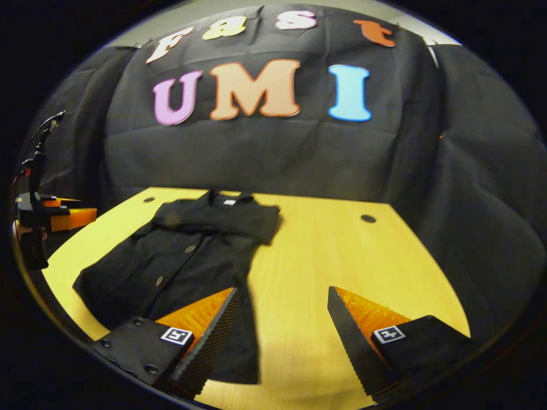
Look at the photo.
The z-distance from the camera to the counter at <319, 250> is 38.6cm.
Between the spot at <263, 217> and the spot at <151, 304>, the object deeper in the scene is the spot at <263, 217>.
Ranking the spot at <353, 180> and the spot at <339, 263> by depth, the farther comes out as the spot at <353, 180>.
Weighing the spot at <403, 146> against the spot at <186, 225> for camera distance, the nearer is the spot at <186, 225>.
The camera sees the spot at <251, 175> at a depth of 76.8cm.
